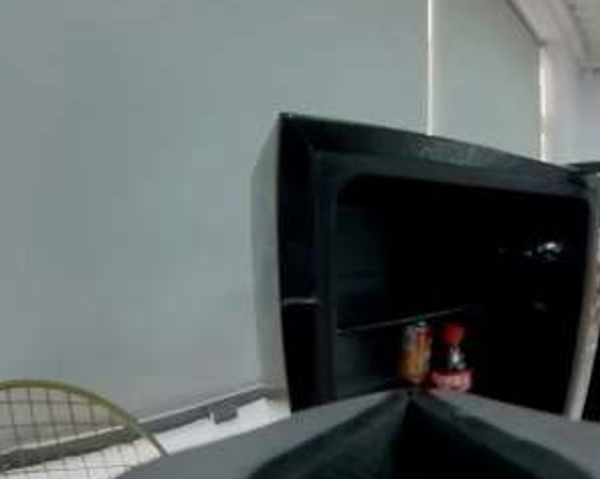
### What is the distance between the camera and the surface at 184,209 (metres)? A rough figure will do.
0.72

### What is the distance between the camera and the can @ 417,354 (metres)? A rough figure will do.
0.50

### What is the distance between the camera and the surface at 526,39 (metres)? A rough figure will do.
1.69

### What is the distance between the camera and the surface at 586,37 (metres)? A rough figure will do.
1.91

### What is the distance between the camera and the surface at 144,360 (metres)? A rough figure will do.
0.69

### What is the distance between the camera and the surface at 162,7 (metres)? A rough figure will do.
0.62

